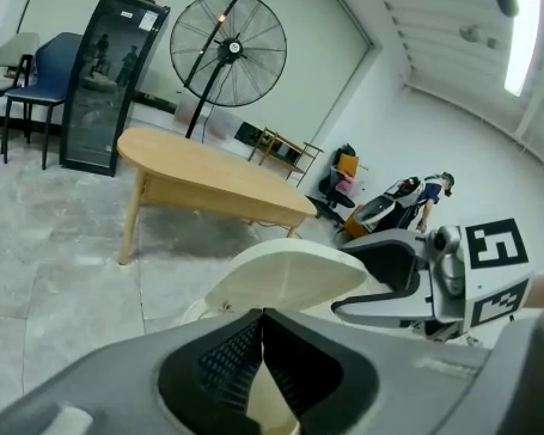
Operator: Point to the wooden table.
Robot: <209, 175>
Operator: distance camera the point at <263, 65>
I need it in centimetres.
Robot: 102.2
Operator: Give the depth of the point at <202, 56> relative to the camera. I need it in centimetres.
Robot: 89.8
